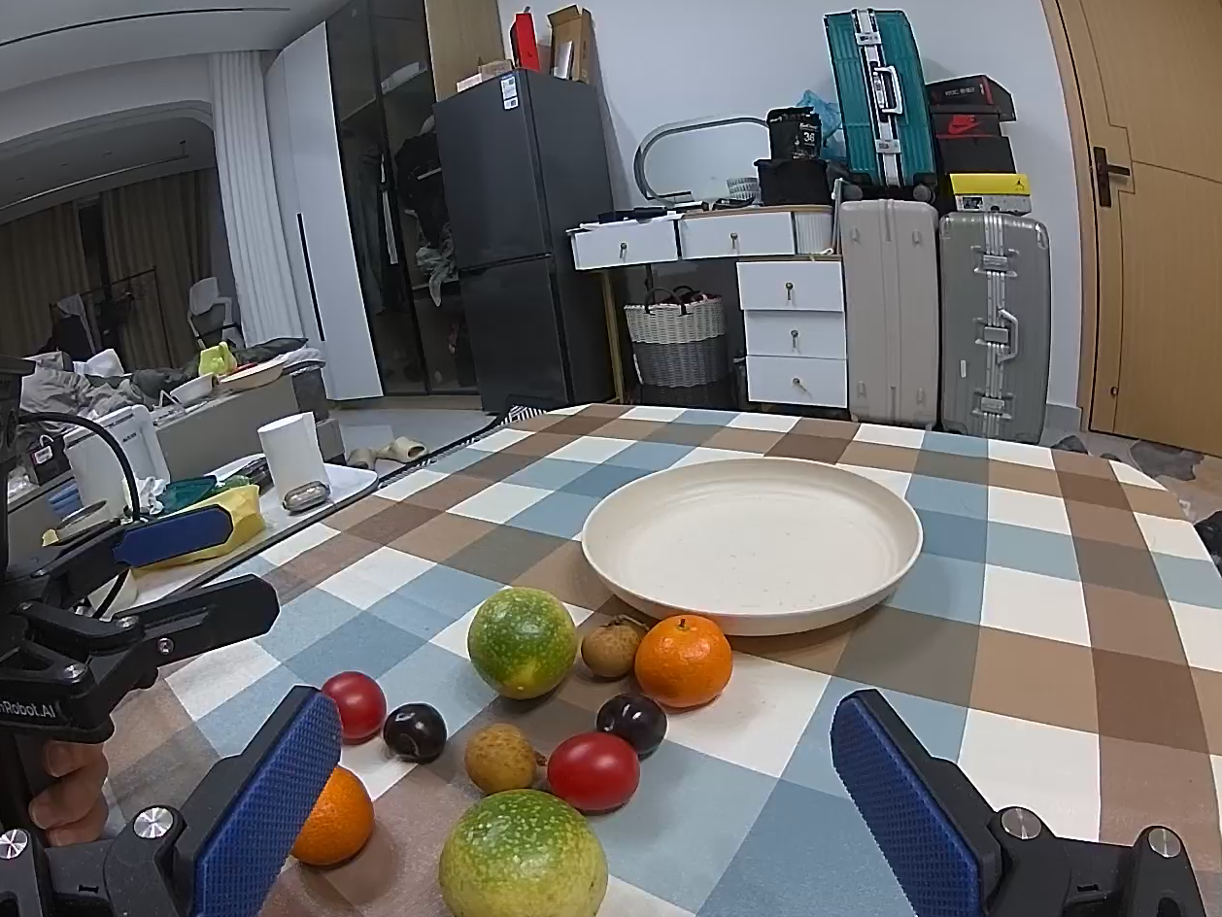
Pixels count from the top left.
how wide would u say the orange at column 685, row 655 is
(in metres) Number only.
0.039
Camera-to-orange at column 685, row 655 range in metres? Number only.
0.232
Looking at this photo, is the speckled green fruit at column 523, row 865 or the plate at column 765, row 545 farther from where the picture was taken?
plate
